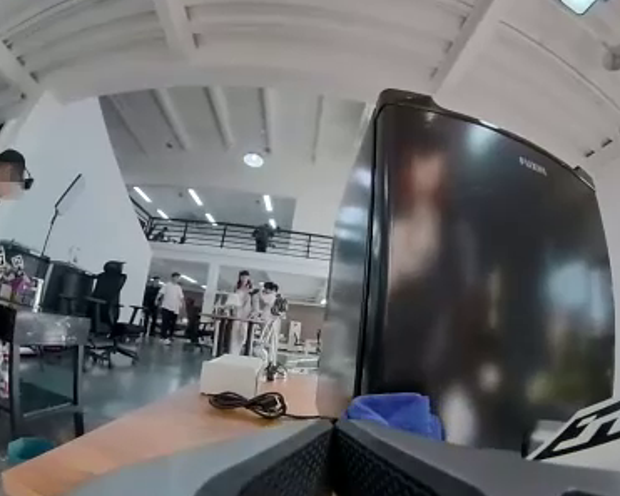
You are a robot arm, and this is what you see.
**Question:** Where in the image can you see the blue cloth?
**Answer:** x=393, y=415

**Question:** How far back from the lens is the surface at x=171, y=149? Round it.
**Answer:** 7.0 metres.

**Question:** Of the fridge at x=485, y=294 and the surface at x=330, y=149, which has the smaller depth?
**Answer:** The fridge at x=485, y=294.

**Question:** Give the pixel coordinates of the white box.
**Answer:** x=231, y=374

